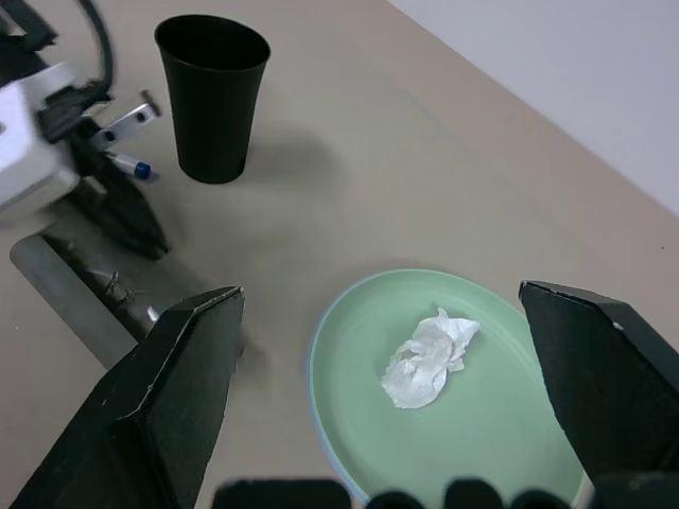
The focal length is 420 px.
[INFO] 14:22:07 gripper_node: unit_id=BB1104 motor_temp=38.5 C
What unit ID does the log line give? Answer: BB1104
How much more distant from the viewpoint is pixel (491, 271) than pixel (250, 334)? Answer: 9.9 cm
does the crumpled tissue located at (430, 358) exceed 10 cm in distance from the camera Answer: yes
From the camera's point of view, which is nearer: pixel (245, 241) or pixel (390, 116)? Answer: pixel (245, 241)
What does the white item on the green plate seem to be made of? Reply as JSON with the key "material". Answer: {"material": "tissue paper"}
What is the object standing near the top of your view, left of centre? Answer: a black cup
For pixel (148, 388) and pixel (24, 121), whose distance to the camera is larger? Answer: pixel (24, 121)
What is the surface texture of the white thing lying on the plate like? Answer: It is crumpled, with many creases and folds.
